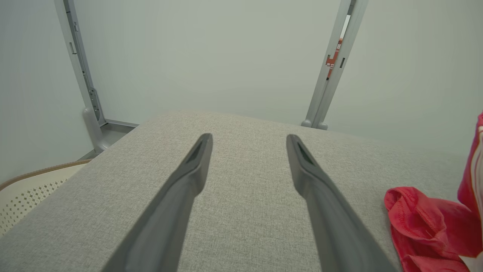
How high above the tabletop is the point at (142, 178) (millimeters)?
0 millimeters
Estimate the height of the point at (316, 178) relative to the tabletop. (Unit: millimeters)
148 millimeters
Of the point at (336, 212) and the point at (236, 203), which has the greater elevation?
the point at (336, 212)
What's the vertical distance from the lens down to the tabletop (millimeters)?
201 millimeters
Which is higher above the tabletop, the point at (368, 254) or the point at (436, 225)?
the point at (368, 254)
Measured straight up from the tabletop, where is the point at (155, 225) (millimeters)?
143 millimeters
